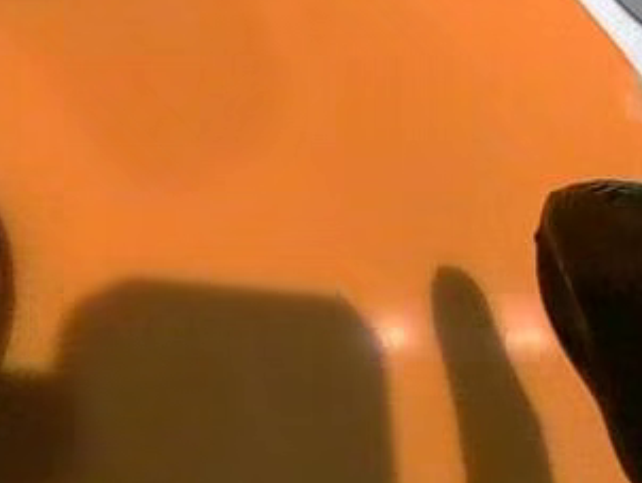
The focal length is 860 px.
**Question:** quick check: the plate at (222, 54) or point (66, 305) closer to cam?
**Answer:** Point (66, 305).

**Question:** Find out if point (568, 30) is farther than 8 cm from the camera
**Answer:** Yes.

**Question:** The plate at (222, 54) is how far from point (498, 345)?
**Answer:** Around 6.2 cm.

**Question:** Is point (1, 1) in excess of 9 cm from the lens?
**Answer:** Yes.

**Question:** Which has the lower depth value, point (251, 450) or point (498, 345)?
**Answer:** Point (251, 450).

